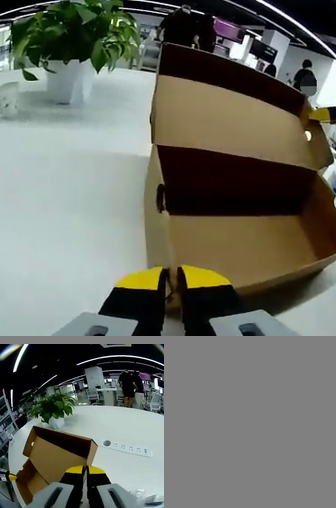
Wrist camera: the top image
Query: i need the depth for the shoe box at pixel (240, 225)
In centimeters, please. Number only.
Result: 24.5
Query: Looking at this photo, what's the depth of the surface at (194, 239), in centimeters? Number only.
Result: 22.0
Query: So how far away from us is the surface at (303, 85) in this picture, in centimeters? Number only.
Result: 260.7
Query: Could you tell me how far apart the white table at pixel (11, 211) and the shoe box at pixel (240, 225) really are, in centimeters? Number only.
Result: 31.6
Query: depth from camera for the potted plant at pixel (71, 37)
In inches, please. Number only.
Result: 12.4
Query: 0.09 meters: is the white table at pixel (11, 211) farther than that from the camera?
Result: Yes
